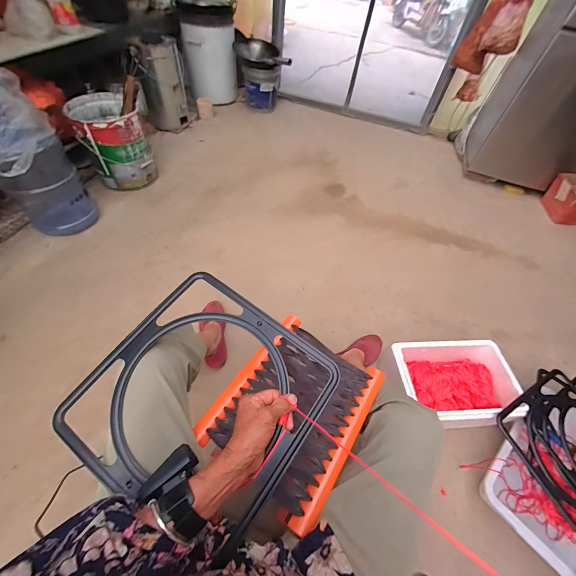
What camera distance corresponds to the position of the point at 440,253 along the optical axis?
1.332 meters

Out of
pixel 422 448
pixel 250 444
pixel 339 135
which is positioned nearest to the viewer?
pixel 250 444

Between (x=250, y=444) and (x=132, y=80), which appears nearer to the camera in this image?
(x=250, y=444)

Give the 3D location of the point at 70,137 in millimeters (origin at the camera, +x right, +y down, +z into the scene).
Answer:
(-1044, -721, 1313)

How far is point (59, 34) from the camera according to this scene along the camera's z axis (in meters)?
1.188

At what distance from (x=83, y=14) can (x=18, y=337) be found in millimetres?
1738

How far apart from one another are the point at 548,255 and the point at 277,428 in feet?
5.438

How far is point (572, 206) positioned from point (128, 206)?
7.651 ft

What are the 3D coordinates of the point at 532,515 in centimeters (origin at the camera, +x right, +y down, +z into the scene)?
(64.1, 59.7, 71.8)

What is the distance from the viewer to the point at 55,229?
1.143 m

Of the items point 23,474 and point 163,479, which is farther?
point 23,474

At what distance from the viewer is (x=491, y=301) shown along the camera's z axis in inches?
45.32

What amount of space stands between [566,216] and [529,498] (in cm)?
153.8

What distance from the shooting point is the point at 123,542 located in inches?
10.99

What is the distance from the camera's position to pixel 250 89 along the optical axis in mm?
1969

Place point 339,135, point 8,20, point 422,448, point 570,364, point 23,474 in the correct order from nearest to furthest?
point 422,448 < point 23,474 < point 570,364 < point 8,20 < point 339,135

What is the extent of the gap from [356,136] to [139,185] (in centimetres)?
145.6

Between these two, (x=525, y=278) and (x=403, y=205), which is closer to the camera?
(x=525, y=278)

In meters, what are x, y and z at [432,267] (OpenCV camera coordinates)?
(0.678, -0.097, 1.280)

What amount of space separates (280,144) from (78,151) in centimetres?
110.5

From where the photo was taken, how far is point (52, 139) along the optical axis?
98.4 centimetres

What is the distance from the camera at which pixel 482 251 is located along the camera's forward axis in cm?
131.7

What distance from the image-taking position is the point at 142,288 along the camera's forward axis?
0.998 m
